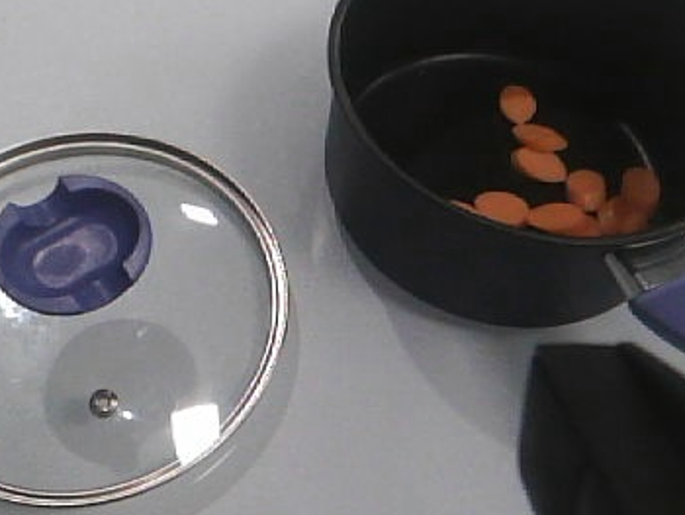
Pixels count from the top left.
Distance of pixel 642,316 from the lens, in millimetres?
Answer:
348 millimetres, roughly.
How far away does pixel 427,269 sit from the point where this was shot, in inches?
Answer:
That's 15.5 inches.
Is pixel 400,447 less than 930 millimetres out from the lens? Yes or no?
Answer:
yes
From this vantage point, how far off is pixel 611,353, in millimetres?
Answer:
105 millimetres or so.
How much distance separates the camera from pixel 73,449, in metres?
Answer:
It's about 0.379 metres away.
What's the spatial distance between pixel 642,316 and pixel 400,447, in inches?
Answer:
Just about 4.2 inches.
